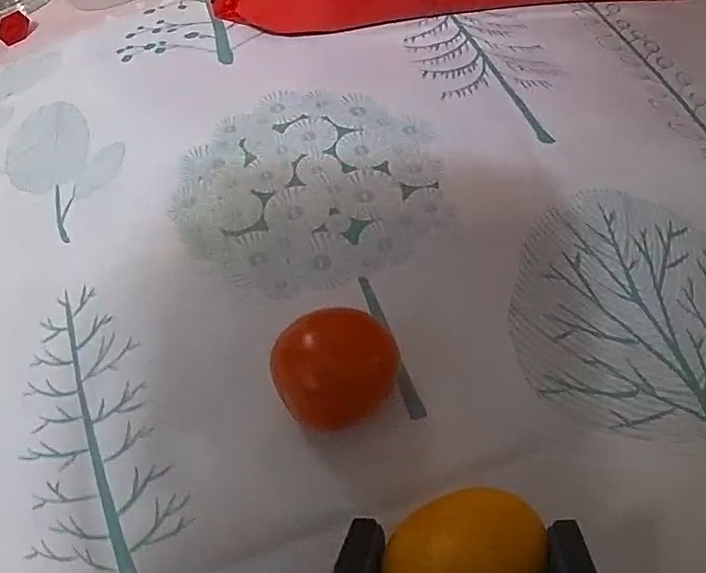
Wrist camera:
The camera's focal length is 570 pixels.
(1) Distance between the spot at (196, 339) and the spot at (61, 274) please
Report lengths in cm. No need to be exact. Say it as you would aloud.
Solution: five centimetres
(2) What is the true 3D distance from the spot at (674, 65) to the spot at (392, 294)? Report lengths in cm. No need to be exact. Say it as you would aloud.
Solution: twenty centimetres
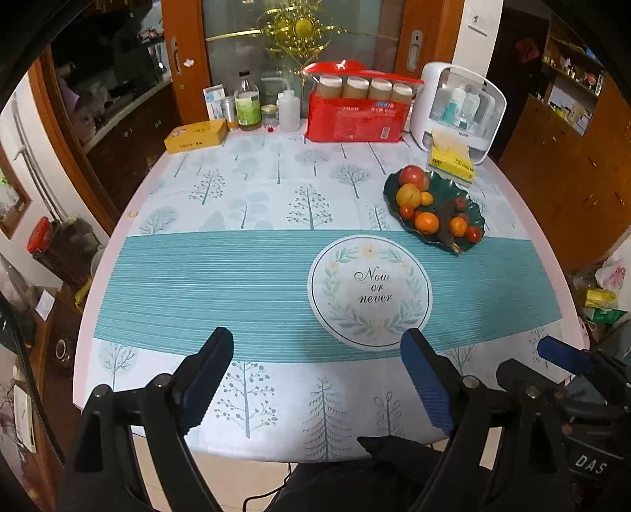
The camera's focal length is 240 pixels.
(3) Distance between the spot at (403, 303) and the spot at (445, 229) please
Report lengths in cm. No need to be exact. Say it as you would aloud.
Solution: seventeen centimetres
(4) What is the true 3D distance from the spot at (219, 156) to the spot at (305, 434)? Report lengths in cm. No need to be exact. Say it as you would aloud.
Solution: sixty-four centimetres
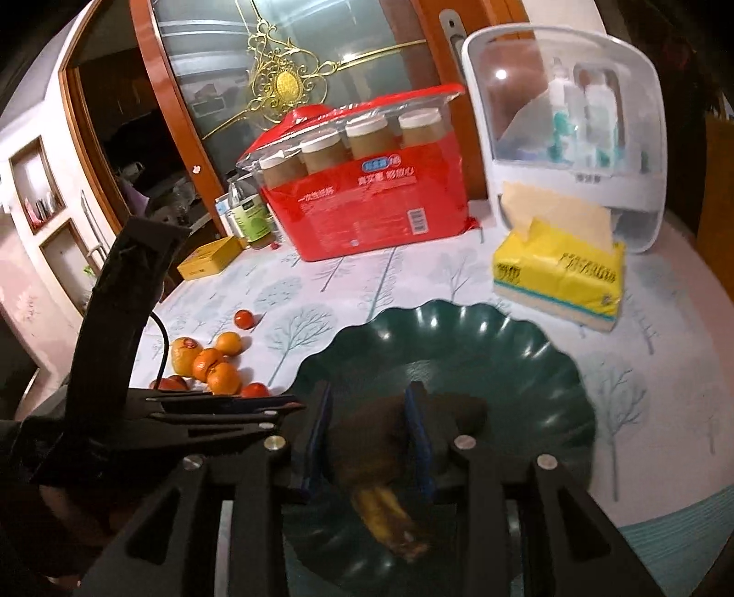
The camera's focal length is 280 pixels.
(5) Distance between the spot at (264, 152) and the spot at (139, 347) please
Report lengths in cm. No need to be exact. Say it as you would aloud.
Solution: forty-nine centimetres
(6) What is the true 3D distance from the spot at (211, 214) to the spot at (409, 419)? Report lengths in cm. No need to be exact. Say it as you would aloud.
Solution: eighty-nine centimetres
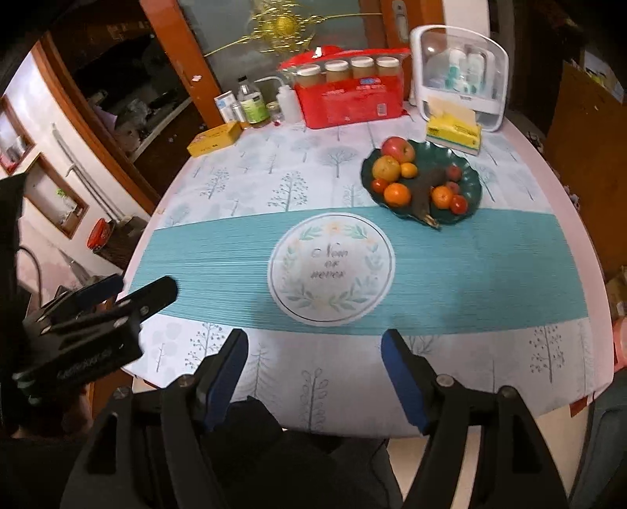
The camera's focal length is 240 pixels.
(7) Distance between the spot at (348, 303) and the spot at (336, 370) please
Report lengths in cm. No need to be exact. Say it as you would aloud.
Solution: ten centimetres
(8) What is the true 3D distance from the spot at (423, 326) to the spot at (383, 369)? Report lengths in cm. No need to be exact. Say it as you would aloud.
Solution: eight centimetres
